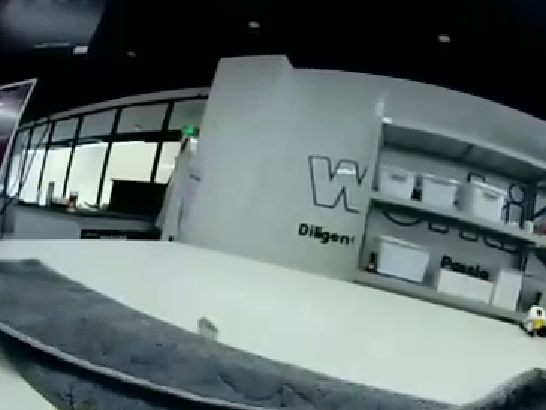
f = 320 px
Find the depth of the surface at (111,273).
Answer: 490 mm
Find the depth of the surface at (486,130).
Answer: 2429 mm
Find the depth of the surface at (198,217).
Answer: 2935 mm
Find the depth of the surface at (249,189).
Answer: 2906 mm
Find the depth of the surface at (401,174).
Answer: 2190 mm
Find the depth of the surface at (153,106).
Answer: 4187 mm
